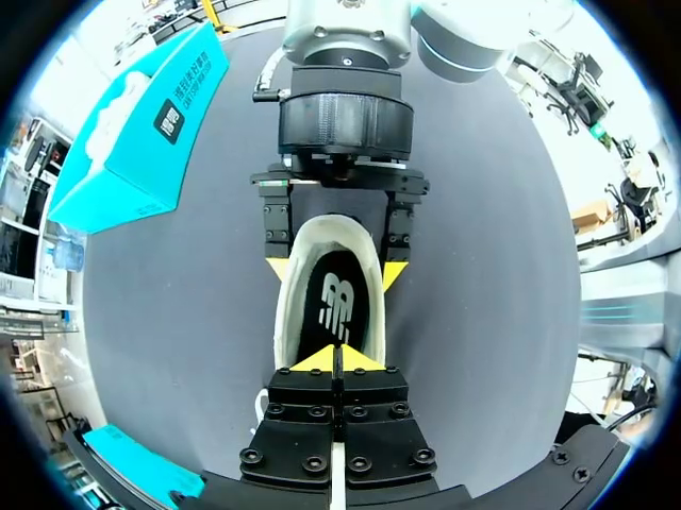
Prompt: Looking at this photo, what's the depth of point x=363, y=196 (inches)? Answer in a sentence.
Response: Seen from the camera, point x=363, y=196 lies at a depth of 9.7 in.

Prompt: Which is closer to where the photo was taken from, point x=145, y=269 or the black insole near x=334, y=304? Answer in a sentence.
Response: Comparing point x=145, y=269 and the black insole near x=334, y=304, the smaller distance from the camera belongs to the black insole near x=334, y=304.

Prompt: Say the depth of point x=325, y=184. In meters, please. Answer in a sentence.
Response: Point x=325, y=184 has a depth from the camera of 0.155 m.

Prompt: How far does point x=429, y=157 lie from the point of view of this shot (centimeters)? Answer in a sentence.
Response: The camera is separated from point x=429, y=157 by 25.4 cm.

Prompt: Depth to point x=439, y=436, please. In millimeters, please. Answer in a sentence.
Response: Seen from the camera, point x=439, y=436 lies at a depth of 198 mm.

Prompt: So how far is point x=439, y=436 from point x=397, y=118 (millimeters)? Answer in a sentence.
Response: The straight-line distance between point x=439, y=436 and point x=397, y=118 is 323 mm.

